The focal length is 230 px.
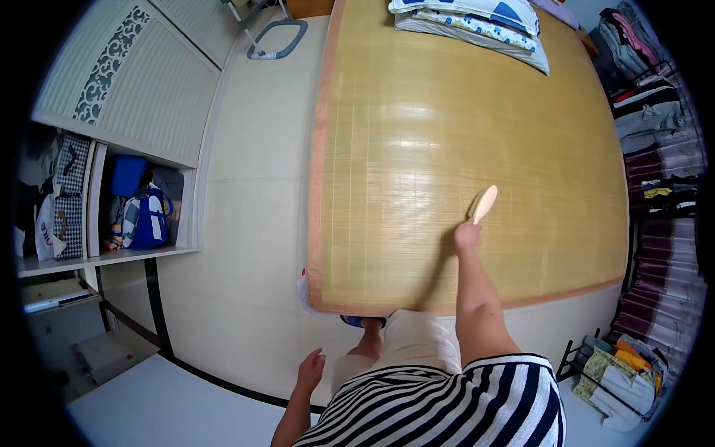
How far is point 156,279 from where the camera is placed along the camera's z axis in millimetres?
1190

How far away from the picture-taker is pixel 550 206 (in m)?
0.66

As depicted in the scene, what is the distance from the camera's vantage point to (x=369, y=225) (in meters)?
0.69

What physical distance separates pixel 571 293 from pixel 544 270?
157 millimetres

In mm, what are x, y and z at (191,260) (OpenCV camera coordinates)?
(-1137, 229, 1181)

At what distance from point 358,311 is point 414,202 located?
38.9 cm

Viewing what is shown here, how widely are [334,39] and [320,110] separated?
34.8 centimetres

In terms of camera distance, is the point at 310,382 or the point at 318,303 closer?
the point at 310,382

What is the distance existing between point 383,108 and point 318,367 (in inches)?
31.29

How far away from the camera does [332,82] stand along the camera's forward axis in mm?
689

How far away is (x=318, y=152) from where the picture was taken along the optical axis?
69.7 centimetres

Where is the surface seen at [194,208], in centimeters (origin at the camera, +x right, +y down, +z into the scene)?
(-104.1, -10.5, 112.5)

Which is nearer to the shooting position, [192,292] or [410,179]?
[410,179]

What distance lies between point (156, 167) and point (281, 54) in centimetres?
108.4

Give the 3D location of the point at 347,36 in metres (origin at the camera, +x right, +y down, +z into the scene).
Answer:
(-0.064, -0.734, 0.666)

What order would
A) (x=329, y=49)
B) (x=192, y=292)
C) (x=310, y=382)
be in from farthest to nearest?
(x=192, y=292) > (x=329, y=49) > (x=310, y=382)

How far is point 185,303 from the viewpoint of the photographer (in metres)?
1.22

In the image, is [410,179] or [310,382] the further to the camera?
[410,179]

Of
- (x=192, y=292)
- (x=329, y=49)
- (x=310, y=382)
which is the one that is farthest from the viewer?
(x=192, y=292)

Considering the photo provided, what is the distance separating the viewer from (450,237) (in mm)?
688

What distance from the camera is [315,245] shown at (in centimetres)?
68.5

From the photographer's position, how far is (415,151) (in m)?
0.69

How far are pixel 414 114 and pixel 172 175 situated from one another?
1.31m
